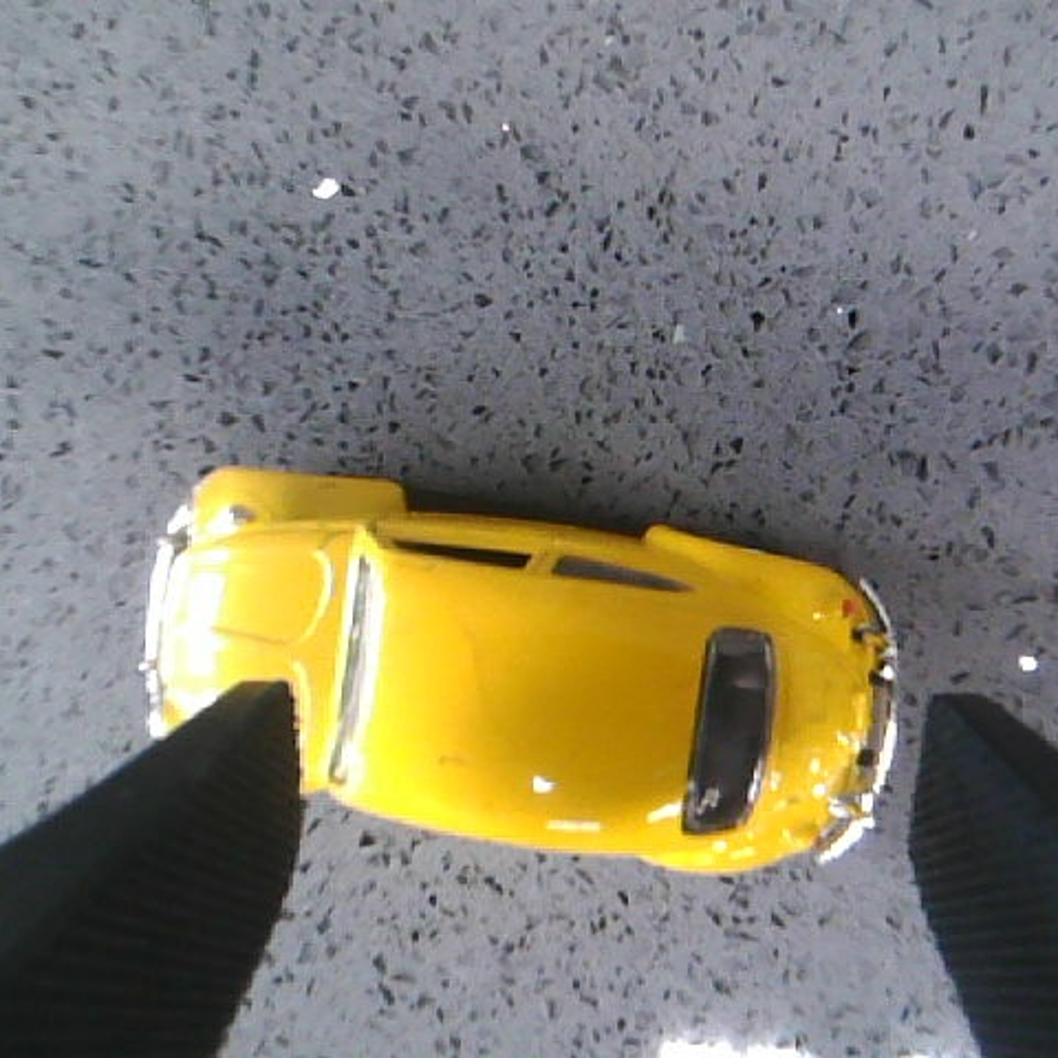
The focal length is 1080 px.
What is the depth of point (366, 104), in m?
0.176
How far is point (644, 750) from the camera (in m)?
0.135
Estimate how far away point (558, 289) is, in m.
0.173
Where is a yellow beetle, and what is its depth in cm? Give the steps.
Location: (664, 695)
Edge pixels: (493, 838), (545, 522)
Span in the image = √((545 − 493)² + (838 − 522)²) = 320 px
True span ≈ 4.2 cm
Distance from the camera = focal length × true span ÷ span in the image = 1080 × 4.2 ÷ 320 = 14.2 cm
